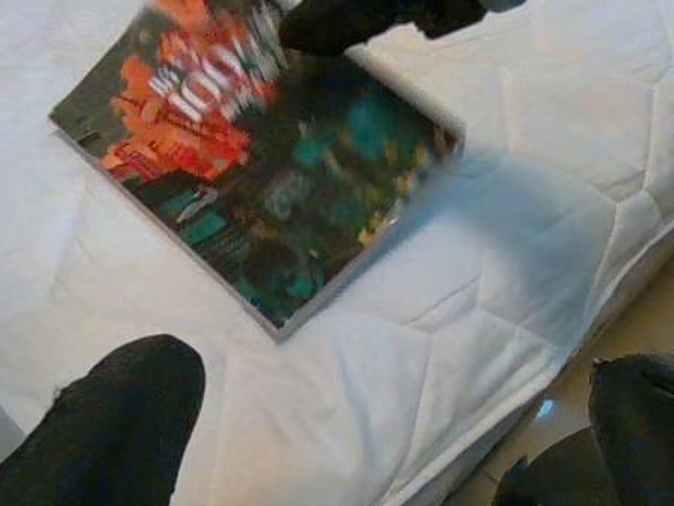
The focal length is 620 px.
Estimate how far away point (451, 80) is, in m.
0.453
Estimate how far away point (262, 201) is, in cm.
34.9
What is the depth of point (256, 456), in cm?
30.9
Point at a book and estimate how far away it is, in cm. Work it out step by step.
Location: (256, 186)
Edges: (171, 231), (319, 58)
Size in the image = sqrt((319 - 171)**2 + (231 - 58)**2) = 228 px
Real size ~ 13.0 cm
Distance from the camera = focal length * real size / size in the image = 620 * 13.0 / 228 = 35.4 cm
